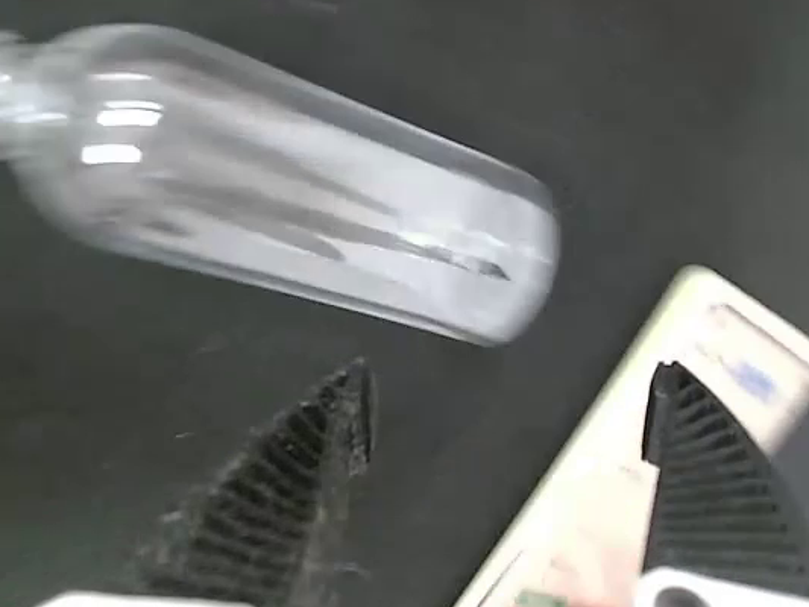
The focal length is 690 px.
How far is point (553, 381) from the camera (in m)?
0.216
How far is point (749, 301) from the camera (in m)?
0.227
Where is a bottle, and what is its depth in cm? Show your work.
Position in the image: (167, 146)
Edges: (230, 277), (282, 72)
Apparent span = sqrt((282 - 230)^2 + (277 - 72)^2) = 211 px
Actual span: about 5.0 cm
Depth = focal length * actual span / apparent span = 690 * 5.0 / 211 = 16.4 cm
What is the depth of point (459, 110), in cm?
17.2
